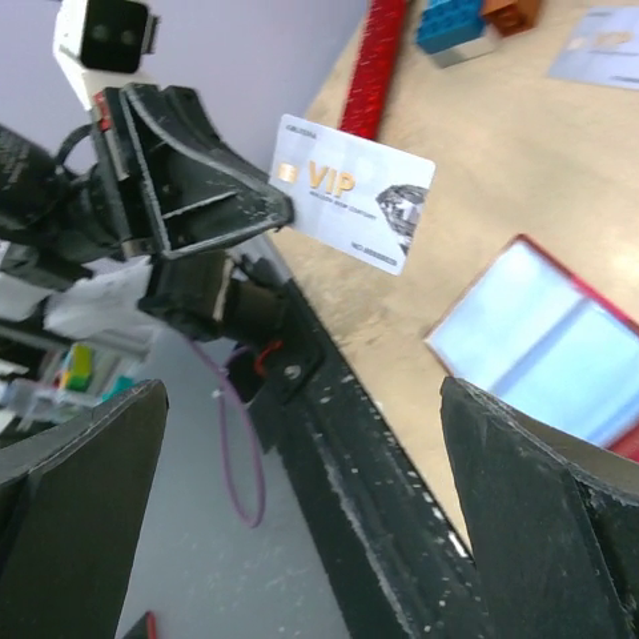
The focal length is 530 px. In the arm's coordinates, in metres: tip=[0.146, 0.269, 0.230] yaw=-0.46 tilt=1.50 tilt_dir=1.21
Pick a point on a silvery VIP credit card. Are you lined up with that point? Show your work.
Silvery VIP credit card: at (357, 189)
Going straight down, the gripper lands at: (624, 506)
Gap right in the image ≈ -0.011 m
Gap up in the image ≈ 0.122 m
Image right, in the arm's axes = (cos(yaw), sin(yaw)) = (cos(-0.46), sin(-0.46)) = (0.896, -0.444)
Image up, in the arm's axes = (-sin(yaw), cos(yaw)) = (0.444, 0.896)
Move = gap right × image right + gap up × image up = -0.011 × (0.896, -0.444) + 0.122 × (0.444, 0.896) = (0.044, 0.114) m
Goal = tip + move = (0.146, 0.269) + (0.044, 0.114) = (0.190, 0.383) m
Distance to move = √(0.044² + 0.114²) = 0.122 m
Lined up (within 0.02 m)? 0.122 ≥ 0.02, so no
